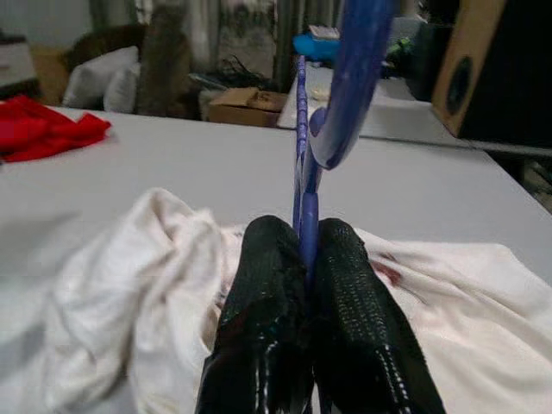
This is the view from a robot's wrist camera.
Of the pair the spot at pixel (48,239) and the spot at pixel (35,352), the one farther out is the spot at pixel (48,239).
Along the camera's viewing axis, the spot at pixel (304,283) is 73 mm out.
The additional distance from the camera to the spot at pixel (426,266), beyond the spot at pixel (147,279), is 58 mm.
